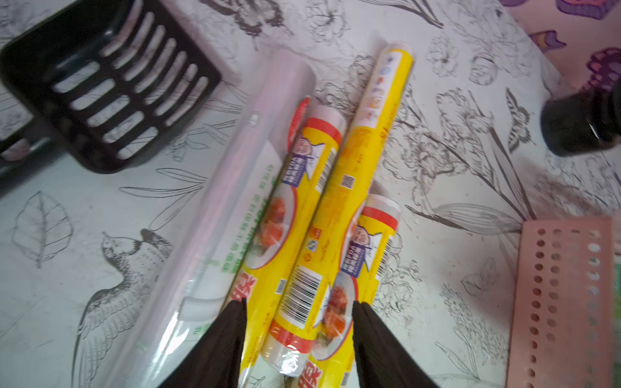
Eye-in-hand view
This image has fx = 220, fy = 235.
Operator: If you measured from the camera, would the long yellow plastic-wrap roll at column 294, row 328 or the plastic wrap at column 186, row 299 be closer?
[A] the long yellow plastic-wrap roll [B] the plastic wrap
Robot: B
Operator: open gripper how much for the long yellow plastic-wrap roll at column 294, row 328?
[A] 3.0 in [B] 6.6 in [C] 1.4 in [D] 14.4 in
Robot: C
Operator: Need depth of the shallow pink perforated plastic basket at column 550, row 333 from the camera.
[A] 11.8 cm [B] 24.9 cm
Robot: B
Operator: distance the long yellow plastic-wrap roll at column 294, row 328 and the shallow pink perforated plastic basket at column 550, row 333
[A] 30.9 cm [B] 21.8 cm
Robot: A
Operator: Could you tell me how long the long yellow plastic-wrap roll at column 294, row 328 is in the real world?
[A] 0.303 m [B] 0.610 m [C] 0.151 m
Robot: A
